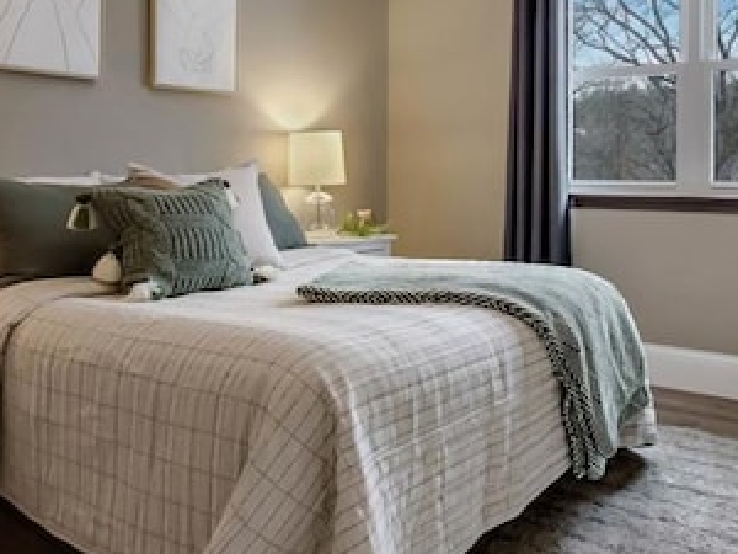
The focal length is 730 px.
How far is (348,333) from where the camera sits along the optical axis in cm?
165

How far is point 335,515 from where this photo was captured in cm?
142

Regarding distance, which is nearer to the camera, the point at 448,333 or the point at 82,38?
the point at 448,333

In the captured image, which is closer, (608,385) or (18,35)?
(608,385)

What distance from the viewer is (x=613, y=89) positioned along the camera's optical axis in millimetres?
3449

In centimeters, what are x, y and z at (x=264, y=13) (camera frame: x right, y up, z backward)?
(-51, 133, -368)

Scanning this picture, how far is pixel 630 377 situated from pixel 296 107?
2.35 m

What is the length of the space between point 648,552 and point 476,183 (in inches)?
96.2

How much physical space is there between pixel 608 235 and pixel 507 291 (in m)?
1.70

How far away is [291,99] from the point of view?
3.86 meters

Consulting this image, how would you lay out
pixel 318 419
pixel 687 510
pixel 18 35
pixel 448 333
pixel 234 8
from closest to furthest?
1. pixel 318 419
2. pixel 448 333
3. pixel 687 510
4. pixel 18 35
5. pixel 234 8

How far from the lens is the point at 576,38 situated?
3570mm

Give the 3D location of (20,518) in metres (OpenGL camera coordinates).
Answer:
(-0.94, -0.65, -2.38)

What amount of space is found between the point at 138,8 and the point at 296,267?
4.50ft

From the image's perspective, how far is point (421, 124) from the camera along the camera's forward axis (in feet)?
13.8

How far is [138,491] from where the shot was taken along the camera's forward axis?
176 cm

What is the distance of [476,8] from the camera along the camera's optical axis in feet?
12.6

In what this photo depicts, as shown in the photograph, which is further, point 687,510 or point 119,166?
point 119,166

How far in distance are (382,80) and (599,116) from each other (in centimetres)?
138

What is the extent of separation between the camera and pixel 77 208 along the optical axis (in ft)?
7.95

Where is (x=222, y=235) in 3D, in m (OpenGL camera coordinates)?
(-0.44, 0.14, -2.40)

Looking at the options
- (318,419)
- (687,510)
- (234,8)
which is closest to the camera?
(318,419)

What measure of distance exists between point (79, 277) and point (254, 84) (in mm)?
1572
